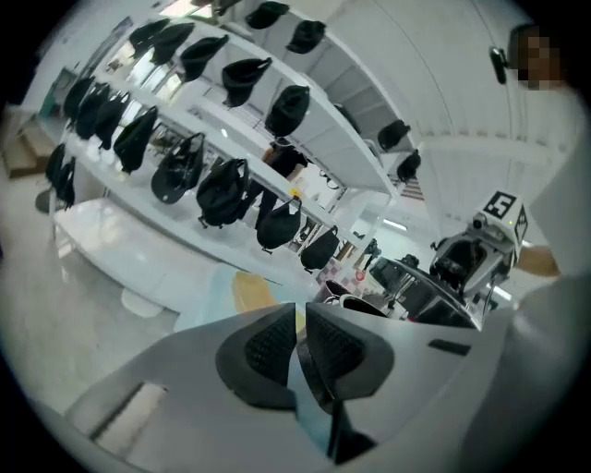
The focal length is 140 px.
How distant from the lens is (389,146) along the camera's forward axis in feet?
2.173

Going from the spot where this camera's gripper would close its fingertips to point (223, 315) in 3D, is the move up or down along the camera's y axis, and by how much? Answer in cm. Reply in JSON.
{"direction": "down", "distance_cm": 13.1}

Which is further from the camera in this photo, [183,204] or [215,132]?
[183,204]

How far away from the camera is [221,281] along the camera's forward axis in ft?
1.176

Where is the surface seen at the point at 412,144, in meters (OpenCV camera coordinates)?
(0.810, -0.638, 0.719)

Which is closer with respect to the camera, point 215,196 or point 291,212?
point 215,196

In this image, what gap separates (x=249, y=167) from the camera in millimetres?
497

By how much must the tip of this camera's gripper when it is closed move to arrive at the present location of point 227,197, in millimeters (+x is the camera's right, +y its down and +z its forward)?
(-254, -184, 342)

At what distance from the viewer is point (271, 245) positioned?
2.019 feet

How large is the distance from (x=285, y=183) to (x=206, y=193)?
310mm

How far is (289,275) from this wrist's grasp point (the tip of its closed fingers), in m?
0.702

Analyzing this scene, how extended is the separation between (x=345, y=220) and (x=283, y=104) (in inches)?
42.94

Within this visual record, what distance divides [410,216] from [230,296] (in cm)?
448.2

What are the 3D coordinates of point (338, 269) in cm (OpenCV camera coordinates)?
(40.5, 34.7, 134.1)

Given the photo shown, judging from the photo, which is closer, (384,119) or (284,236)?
(284,236)

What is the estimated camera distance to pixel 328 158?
100.1cm

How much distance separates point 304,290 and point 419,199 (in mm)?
4079

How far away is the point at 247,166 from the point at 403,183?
965 millimetres

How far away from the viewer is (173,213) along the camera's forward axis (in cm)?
48.1

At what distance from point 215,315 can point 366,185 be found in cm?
114.4

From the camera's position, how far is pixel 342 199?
51.93 inches

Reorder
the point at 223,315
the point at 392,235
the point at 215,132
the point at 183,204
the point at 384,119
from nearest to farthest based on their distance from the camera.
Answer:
1. the point at 223,315
2. the point at 215,132
3. the point at 183,204
4. the point at 384,119
5. the point at 392,235

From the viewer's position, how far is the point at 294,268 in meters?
0.942

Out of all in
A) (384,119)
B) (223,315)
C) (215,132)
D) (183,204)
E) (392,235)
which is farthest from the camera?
(392,235)

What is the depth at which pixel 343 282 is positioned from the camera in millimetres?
1226

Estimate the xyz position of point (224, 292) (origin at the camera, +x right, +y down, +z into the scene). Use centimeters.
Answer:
(-19.4, 15.4, 33.1)

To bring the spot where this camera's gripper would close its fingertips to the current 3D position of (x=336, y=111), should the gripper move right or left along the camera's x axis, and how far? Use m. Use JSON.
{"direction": "right", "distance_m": 0.171}
